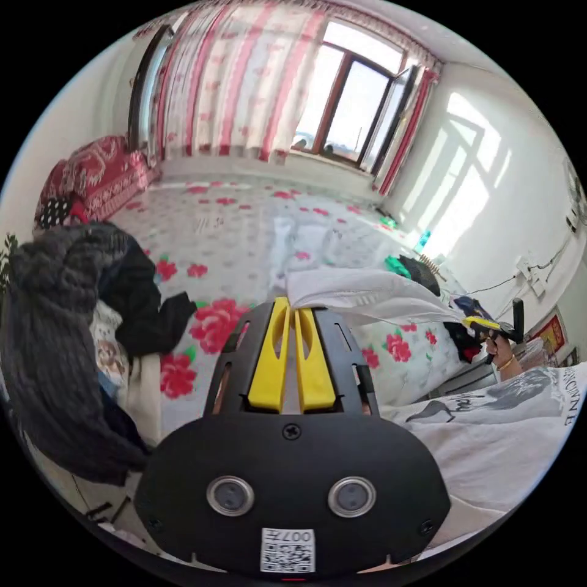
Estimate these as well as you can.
(1) Give me the depth of pixel column 238, row 249.
Solution: 60.5 cm
(2) nearer the camera? pixel column 353, row 394 or pixel column 370, row 155
Solution: pixel column 353, row 394
(3) Can you tell how far pixel column 327, row 361 is from the camera?
Solution: 7.7 cm
(4) How far back from the lens is pixel column 336, row 208?
Solution: 120.8 cm
(5) How far away does pixel column 373, row 178 sit from the point where this was shot?
Solution: 134.8 cm
(6) Is pixel column 406, row 243 in excess of 60 cm from the lens?
Solution: yes
(7) In the actual world, pixel column 406, row 243 is how far from pixel column 373, row 178?
Solution: 77.8 cm
